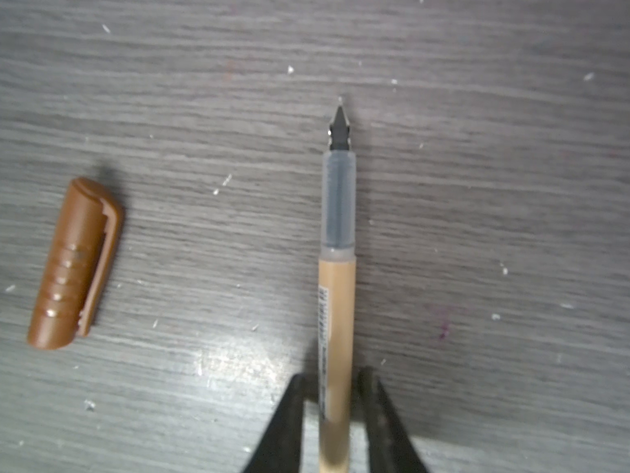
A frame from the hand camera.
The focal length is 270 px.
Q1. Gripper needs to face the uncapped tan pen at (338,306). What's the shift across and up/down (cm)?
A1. Right by 0.1 cm; up by 3.1 cm

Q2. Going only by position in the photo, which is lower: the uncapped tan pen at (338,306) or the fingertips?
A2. The fingertips

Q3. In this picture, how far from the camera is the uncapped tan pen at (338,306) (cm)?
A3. 8.3 cm

